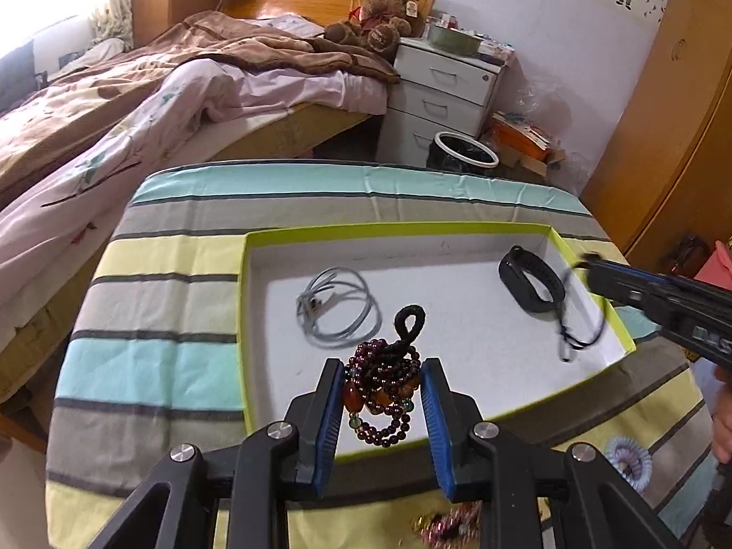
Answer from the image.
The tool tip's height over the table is 6.0 cm.
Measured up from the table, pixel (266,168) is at 0.0 cm.
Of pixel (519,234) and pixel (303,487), pixel (519,234) is lower.
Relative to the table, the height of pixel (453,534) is 1.7 cm.
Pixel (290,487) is 9.9 cm above the table.
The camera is 17.9 cm above the table.
